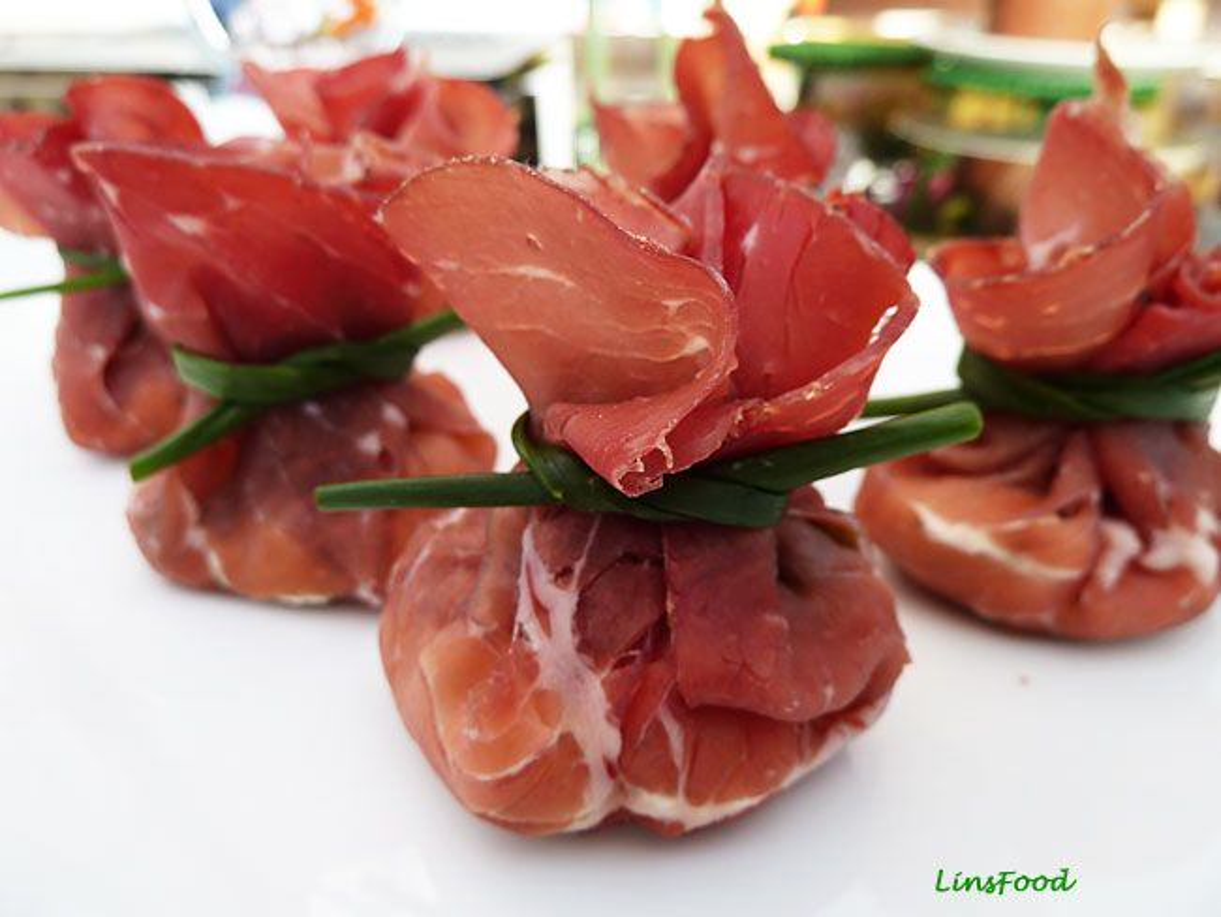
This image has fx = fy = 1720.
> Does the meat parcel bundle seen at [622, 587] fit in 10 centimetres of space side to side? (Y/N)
Y
